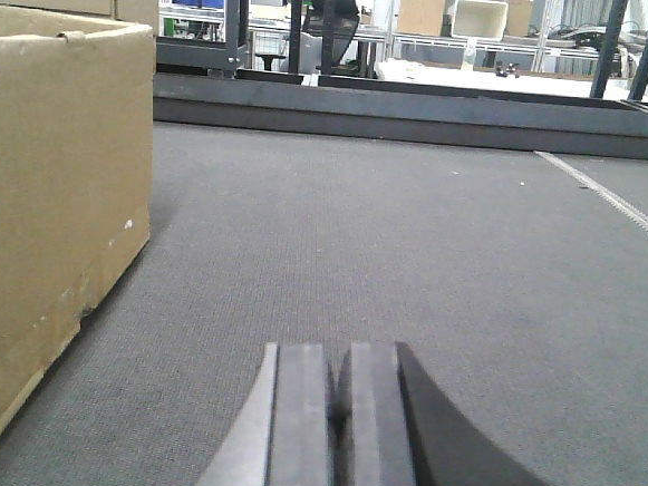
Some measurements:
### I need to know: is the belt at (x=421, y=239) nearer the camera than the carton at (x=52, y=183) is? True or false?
false

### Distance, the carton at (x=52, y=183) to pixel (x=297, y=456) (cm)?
about 27.8cm

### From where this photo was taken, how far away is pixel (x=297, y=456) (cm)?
about 8.1cm

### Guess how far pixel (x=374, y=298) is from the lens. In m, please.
about 0.454m

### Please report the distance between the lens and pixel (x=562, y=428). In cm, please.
about 33.5cm

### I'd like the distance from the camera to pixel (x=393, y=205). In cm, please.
about 66.2cm

